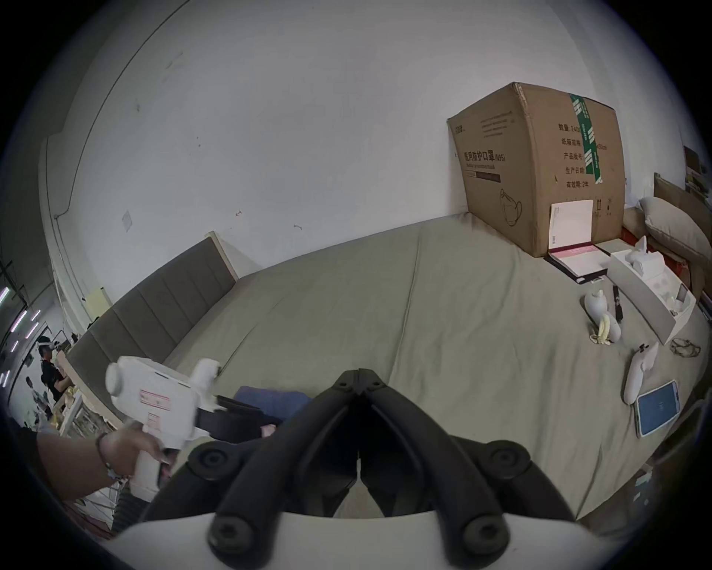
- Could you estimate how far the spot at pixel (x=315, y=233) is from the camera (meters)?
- around 1.141 meters
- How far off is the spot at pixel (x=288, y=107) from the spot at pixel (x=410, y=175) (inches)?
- around 28.8 inches
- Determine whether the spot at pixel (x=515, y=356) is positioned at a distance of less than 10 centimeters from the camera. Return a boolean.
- false
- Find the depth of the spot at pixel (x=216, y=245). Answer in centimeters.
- around 117.4 centimeters
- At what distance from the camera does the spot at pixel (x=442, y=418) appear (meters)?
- around 0.247 meters
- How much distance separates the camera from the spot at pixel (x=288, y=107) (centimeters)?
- around 78.6 centimeters
